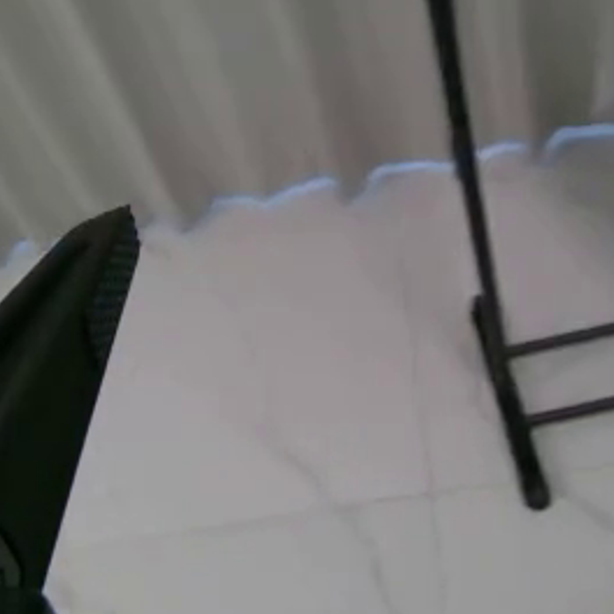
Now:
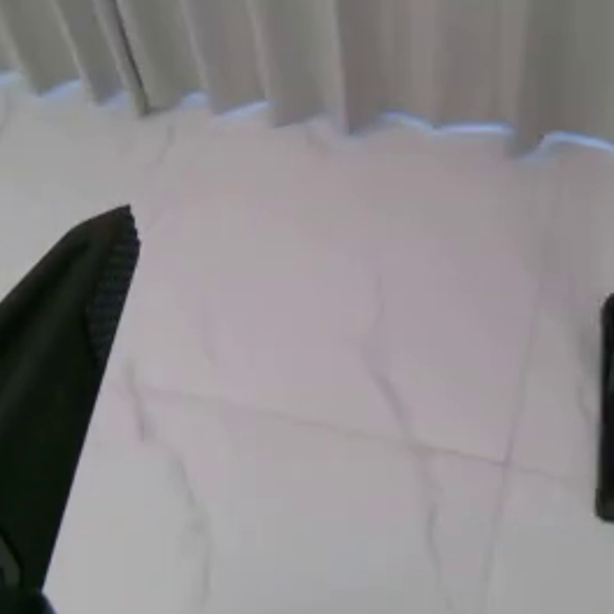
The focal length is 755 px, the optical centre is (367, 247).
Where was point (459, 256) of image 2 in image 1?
[325, 312]
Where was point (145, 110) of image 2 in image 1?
out of view
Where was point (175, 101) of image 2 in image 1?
[2, 256]
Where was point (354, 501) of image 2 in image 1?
[299, 585]
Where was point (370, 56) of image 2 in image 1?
[181, 152]
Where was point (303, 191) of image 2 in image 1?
[157, 301]
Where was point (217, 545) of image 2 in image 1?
out of view
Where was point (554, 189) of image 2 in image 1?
[393, 219]
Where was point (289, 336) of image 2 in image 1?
[185, 446]
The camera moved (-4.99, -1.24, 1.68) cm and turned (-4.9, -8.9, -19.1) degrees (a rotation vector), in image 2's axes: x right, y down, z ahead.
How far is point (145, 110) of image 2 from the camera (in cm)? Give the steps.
Match in image 1: out of view, so can't triangulate
Estimated depth ≈ 187.6 cm
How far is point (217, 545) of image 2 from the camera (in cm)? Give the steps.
Match in image 1: out of view, so can't triangulate
Estimated depth ≈ 108.4 cm
